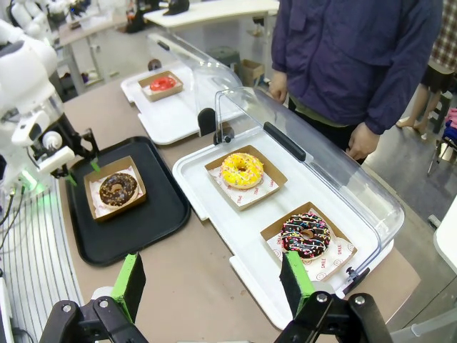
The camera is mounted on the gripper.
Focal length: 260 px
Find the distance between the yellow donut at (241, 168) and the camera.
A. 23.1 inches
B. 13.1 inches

A

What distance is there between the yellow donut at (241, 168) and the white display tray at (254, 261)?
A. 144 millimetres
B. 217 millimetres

B

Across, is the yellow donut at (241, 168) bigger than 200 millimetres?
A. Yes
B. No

B

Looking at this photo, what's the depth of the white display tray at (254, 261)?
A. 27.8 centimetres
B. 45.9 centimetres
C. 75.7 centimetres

B

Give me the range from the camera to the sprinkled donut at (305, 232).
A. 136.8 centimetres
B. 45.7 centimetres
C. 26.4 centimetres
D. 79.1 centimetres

B

